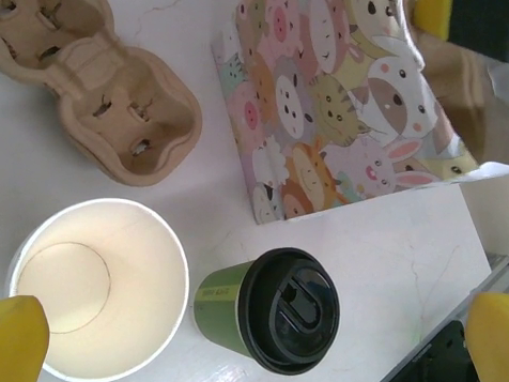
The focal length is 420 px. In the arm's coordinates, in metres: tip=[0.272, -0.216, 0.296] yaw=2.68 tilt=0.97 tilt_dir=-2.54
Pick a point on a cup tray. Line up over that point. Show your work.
Cup tray: at (67, 54)
Where the gripper would land: (38, 316)
Error right in the picture ≈ -0.018 m, after correcting for the viewing angle (in raw pixels, the point is right of the landing spot)
Error up in the picture ≈ 0.187 m
Picture right, in the arm's axes = (cos(yaw), sin(yaw)) = (cos(2.68), sin(2.68)) = (-0.895, 0.445)
Picture up, in the arm's axes = (-sin(yaw), cos(yaw)) = (-0.445, -0.895)
Move = error right · picture right + error up · picture up = -0.018 · (-0.895, 0.445) + 0.187 · (-0.445, -0.895) = (-0.067, -0.175) m
Goal = tip + move = (0.272, -0.216) + (-0.067, -0.175) = (0.205, -0.391) m
Length of the move = √((-0.067)² + (-0.175)²) = 0.187 m
Lined up before the move (within 0.02 m)? 0.187 ≥ 0.02, so no
